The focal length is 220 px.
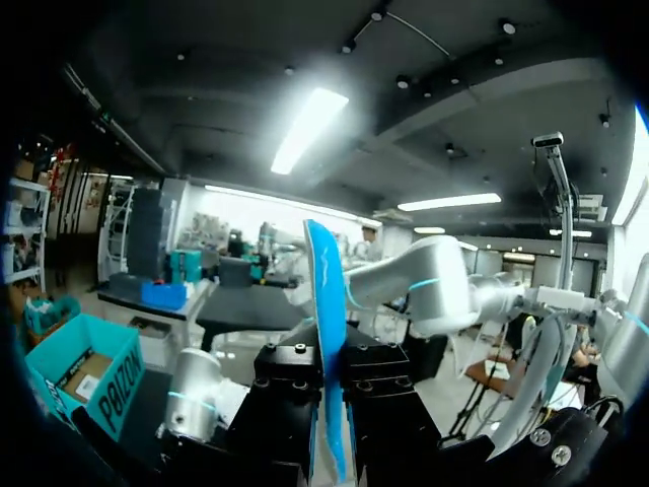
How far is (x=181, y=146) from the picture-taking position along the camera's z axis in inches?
156.38

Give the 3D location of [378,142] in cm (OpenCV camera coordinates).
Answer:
(69.8, -171.0, 300.3)

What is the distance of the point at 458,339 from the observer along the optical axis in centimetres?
325.3

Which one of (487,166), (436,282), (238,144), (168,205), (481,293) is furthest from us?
(238,144)

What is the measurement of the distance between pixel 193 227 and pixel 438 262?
6.85 m

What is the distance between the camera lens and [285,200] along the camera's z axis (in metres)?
6.44

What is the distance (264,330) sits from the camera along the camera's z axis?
1170mm

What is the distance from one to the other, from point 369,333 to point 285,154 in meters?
2.58

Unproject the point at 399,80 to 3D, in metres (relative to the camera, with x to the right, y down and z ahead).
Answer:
(0.763, -2.016, 1.841)

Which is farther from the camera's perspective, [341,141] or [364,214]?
[364,214]

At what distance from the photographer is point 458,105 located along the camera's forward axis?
1.58 metres

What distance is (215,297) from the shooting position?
149.3cm

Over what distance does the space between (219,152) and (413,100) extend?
15.540 ft

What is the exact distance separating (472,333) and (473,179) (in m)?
3.47

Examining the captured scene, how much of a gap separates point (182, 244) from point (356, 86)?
598.2 cm

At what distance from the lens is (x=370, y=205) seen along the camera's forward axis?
7.03 m

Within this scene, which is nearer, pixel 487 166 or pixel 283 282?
pixel 283 282

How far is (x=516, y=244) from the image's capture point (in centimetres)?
565.9

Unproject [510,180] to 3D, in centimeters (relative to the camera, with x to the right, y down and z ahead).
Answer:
(388.2, -157.6, 332.7)

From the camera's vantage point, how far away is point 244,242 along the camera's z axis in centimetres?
593.3

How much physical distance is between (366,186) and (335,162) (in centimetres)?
195.7

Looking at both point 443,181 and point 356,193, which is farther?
point 356,193

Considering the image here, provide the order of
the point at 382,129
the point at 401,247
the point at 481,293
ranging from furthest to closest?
the point at 401,247, the point at 382,129, the point at 481,293
